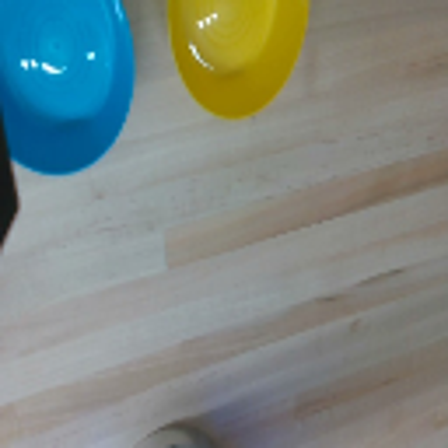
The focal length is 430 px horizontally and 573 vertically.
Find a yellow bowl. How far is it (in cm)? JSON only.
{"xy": [236, 54], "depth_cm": 39.6}
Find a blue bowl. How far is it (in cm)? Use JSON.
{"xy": [61, 78], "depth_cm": 36.4}
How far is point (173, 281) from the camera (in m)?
0.462
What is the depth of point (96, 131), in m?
0.367
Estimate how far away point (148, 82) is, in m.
0.385
